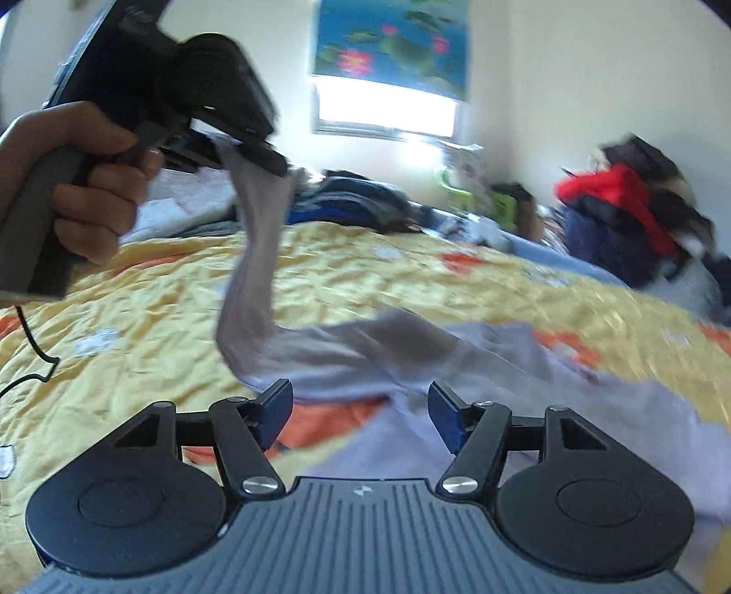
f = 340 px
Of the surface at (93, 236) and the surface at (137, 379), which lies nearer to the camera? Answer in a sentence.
Of the surface at (137, 379) and the surface at (93, 236), the one nearer the lens is the surface at (93, 236).
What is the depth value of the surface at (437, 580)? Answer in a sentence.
The range from the camera to the surface at (437, 580) is 1.3 inches.
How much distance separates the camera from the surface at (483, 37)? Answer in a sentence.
The scene depth at the surface at (483, 37) is 78.9 inches.
